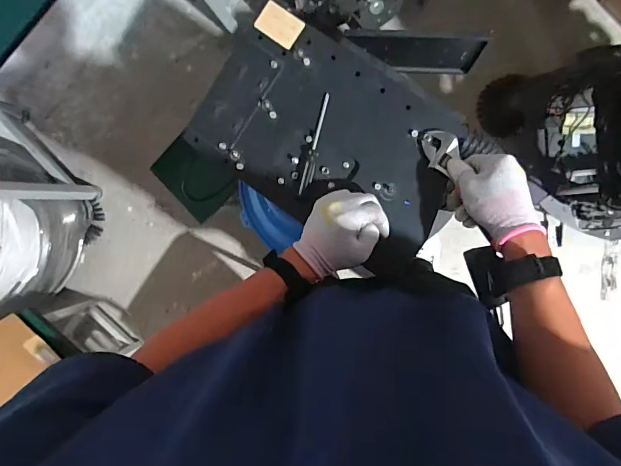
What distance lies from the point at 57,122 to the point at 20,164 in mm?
306

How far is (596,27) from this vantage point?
1.24 m

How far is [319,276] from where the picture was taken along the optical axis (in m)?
0.49

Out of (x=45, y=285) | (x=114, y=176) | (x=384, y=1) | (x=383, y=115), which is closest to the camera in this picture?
(x=383, y=115)

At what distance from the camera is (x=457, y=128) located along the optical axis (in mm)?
493

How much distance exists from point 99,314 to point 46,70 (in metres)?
0.99

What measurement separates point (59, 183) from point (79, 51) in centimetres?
55.3

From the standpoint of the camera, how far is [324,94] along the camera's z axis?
0.52 metres

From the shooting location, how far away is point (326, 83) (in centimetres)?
52.6

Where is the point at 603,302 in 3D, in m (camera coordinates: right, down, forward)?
(1.003, 0.234, 1.290)

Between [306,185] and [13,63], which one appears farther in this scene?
[13,63]

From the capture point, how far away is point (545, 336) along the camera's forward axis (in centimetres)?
37.7

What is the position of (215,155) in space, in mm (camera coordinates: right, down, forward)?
(-130, -108, 554)

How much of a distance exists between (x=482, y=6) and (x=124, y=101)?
1.42 meters

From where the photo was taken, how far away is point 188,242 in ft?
5.17

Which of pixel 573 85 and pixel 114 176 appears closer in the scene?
pixel 573 85

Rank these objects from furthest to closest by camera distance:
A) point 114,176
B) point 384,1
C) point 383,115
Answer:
point 114,176
point 384,1
point 383,115

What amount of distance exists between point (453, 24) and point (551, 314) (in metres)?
1.42

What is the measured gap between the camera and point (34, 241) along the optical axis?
1.40m

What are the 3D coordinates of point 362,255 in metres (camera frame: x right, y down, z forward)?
(0.066, 0.027, 0.484)

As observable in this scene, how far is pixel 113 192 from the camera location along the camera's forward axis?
64.12 inches

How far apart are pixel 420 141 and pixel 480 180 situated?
0.10 meters
